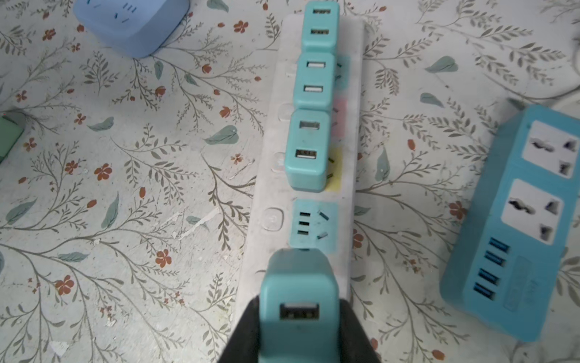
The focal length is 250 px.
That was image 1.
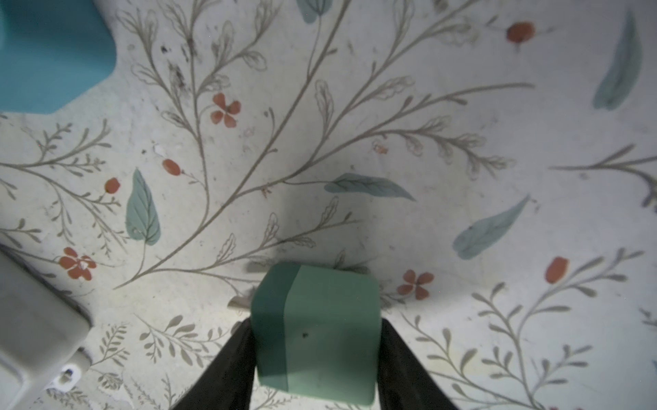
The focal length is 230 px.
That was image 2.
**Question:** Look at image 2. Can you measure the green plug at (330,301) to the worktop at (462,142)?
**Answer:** Approximately 71 mm

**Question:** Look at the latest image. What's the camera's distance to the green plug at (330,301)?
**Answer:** Approximately 81 mm

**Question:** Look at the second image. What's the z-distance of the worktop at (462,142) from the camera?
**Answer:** Approximately 83 mm

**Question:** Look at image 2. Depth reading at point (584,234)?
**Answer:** Approximately 87 mm

